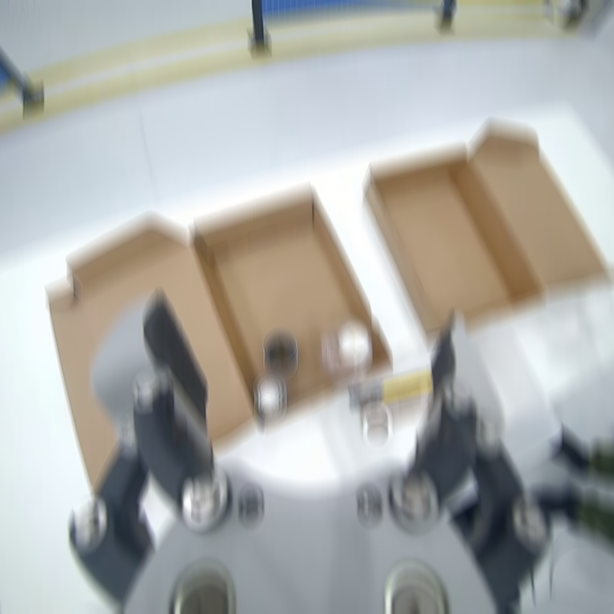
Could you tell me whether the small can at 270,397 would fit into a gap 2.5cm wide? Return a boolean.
False
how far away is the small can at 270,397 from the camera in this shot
35.6cm
